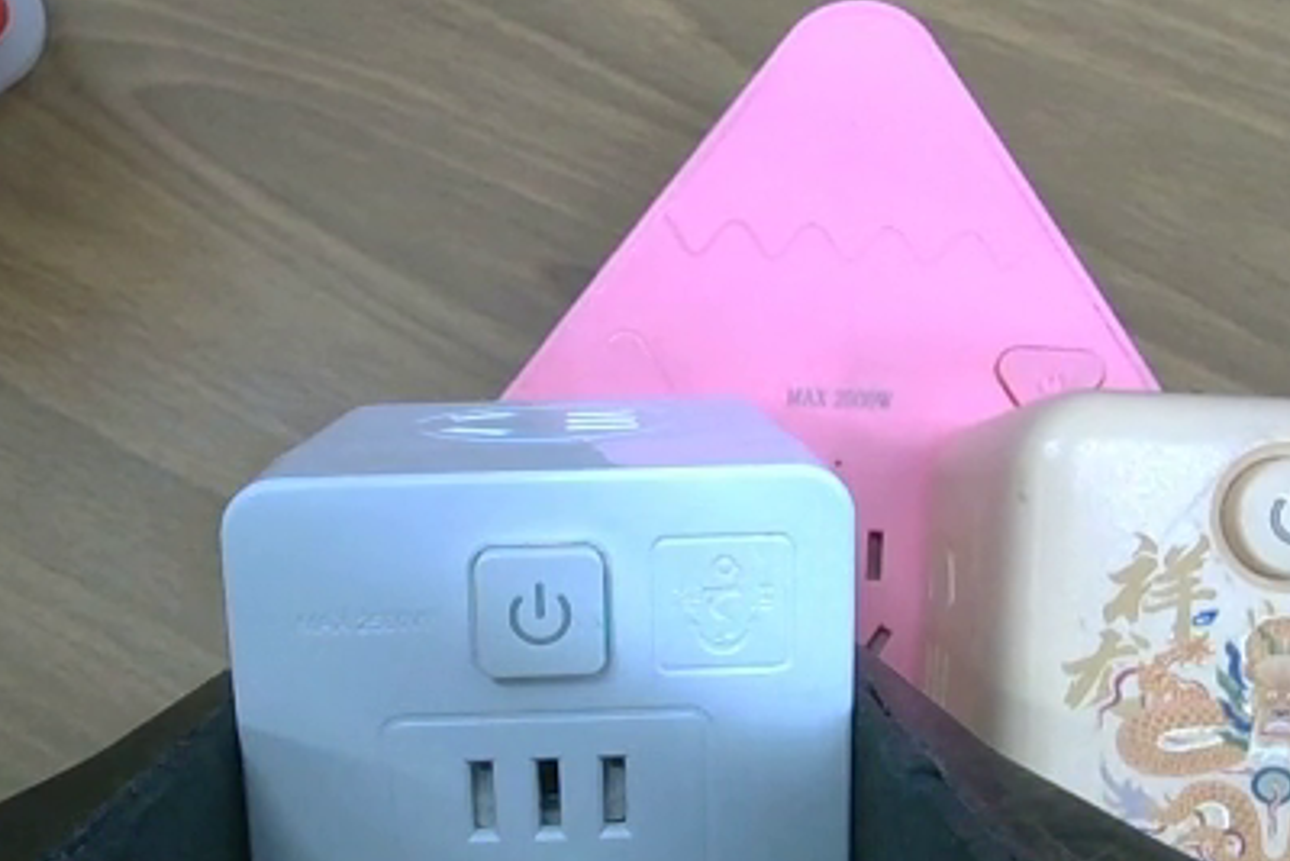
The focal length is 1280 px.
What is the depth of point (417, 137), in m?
0.252
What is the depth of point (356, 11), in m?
0.260
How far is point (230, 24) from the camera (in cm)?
26.1
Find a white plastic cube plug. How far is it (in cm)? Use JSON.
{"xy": [1246, 620], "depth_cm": 12.9}
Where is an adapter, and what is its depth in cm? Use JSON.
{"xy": [543, 653], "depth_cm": 11.6}
